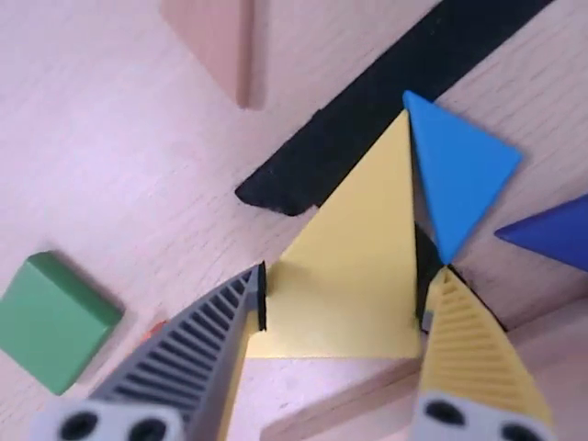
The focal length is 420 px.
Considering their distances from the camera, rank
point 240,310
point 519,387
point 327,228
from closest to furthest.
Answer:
point 519,387 < point 240,310 < point 327,228

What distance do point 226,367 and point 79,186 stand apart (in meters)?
0.08

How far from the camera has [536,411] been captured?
0.07 meters

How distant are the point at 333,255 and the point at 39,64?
0.357 ft

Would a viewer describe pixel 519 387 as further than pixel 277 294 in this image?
No

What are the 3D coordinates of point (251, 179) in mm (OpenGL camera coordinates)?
(-10, 11, -129)

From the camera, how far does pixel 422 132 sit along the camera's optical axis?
11.1 cm

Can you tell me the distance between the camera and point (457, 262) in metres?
0.12

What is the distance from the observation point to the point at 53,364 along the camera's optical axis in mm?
146

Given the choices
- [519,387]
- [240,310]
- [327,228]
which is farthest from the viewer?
[327,228]

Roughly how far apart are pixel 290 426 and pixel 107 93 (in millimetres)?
124

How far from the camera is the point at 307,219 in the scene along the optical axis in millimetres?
129

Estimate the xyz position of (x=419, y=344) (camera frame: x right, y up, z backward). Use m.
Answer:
(0.041, -0.039, -0.126)

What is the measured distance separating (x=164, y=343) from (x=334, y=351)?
6.0 cm

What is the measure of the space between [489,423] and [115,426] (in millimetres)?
61

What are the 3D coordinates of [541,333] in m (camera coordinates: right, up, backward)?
(0.069, -0.032, -0.112)

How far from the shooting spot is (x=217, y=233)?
0.14 m

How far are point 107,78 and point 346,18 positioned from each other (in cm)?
7.4

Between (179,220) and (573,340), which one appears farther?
(179,220)

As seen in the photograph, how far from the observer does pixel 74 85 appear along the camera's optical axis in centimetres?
13.0

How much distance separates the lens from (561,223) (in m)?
0.10

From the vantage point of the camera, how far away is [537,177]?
0.12 m
